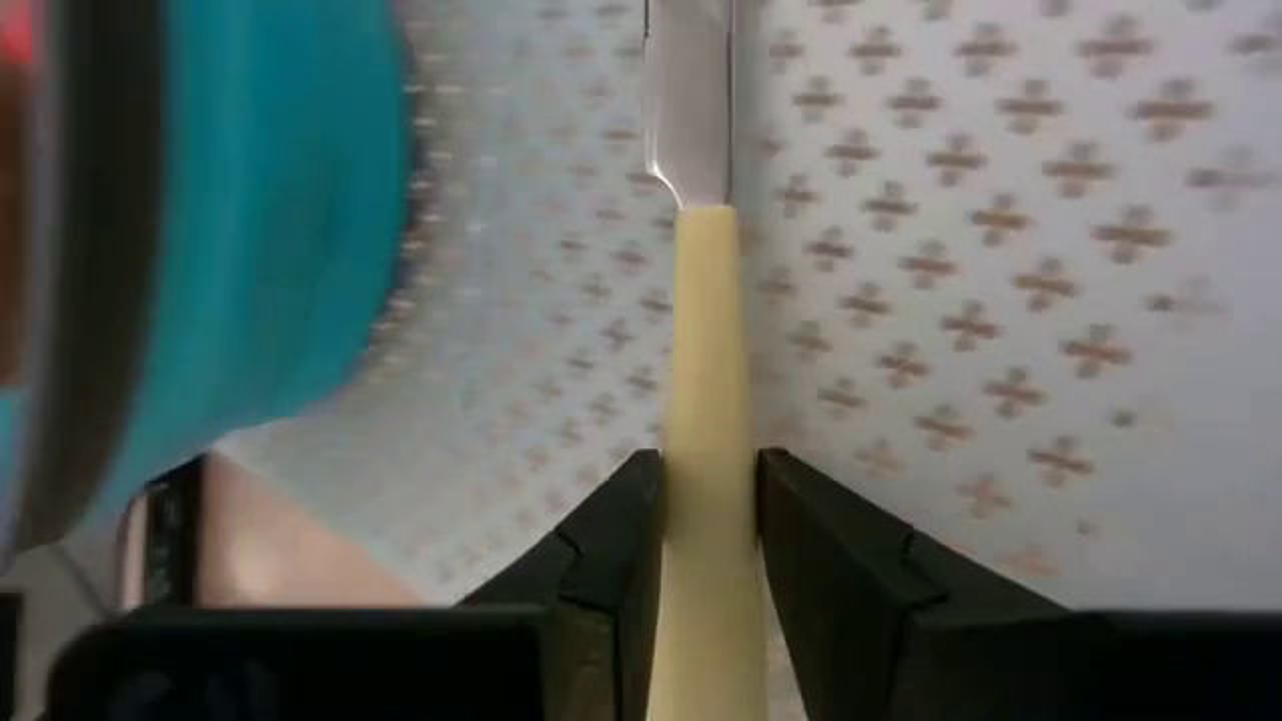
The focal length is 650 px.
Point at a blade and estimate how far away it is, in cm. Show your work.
Pixel: (692, 77)
Opposite edges: (646, 104), (730, 104)
Size in the image = 730 - 646 = 84 px
True size ~ 1.4 cm
Depth = focal length * true size / size in the image = 650 * 1.4 / 84 = 10.8 cm
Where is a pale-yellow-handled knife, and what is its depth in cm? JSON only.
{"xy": [710, 643], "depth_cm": 9.5}
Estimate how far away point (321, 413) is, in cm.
18.5
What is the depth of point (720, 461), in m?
0.099
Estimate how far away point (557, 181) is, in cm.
13.3
